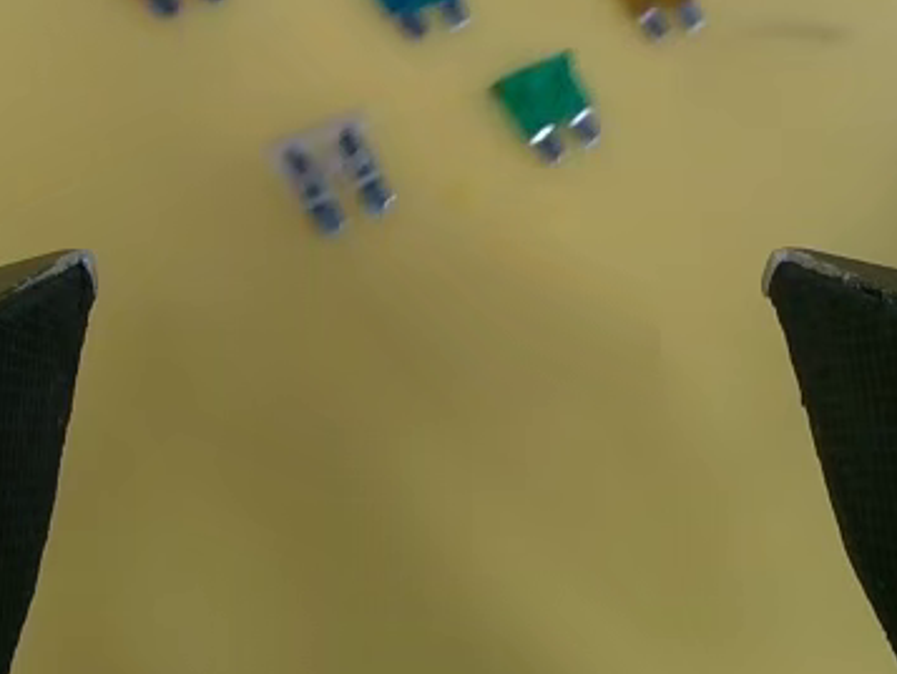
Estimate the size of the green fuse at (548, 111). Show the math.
True span ≈ 1.7 cm
Edge pixels: (528, 67), (564, 144)
Span in the image = sqrt((564 - 528)^2 + (144 - 67)^2) = 85 px
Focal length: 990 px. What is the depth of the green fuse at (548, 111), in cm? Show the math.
Distance from the camera = focal length * true span / span in the image = 990 * 1.7 / 85 = 19.8 cm
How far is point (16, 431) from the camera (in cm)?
8.1
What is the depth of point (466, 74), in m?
0.19
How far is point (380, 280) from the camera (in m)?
0.17
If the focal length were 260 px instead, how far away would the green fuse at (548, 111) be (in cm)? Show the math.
Distance from the camera = focal length * true span / span in the image = 260 * 1.7 / 85 = 5.2 cm
